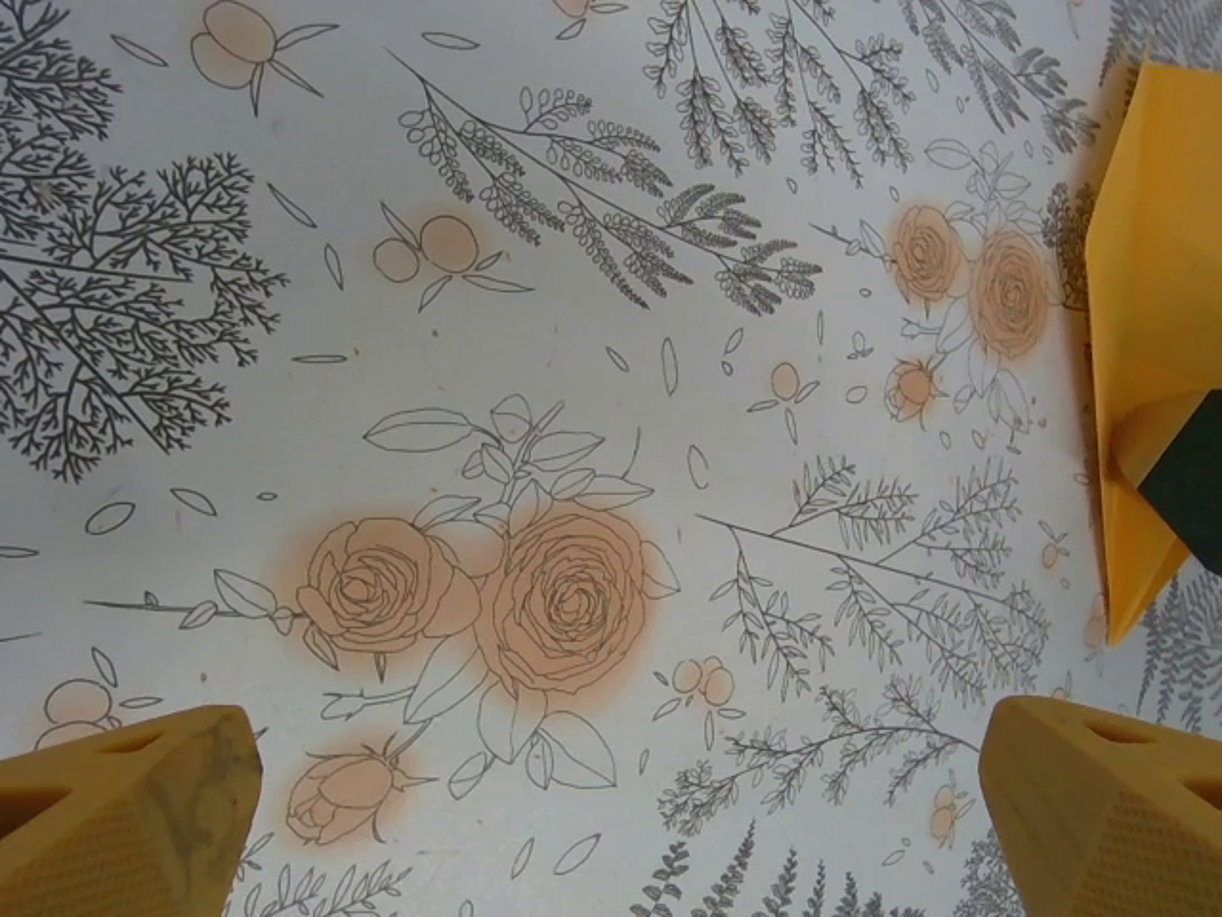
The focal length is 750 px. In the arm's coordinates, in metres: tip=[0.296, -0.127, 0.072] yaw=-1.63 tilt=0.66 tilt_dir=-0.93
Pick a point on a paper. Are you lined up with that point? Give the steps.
Paper: at (1146, 249)
Where the gripper would land if it went straight down: (451, 628)
Gap right in the image ≈ 0.256 m
Gap up in the image ≈ 0.099 m
Image right, in the arm's axes = (cos(yaw), sin(yaw)) = (cos(-1.63), sin(-1.63)) = (-0.059, -0.998)
Image up, in the arm's axes = (-sin(yaw), cos(yaw)) = (0.998, -0.059)
Move = gap right × image right + gap up × image up = 0.256 × (-0.059, -0.998) + 0.099 × (0.998, -0.059) = (0.084, -0.261) m
New position = tip + move = (0.296, -0.127) + (0.084, -0.261) = (0.380, -0.388) m
Distance to move = √(0.084² + (-0.261)²) = 0.274 m
Lined up (within 0.02 m)? 0.274 ≥ 0.02, so no
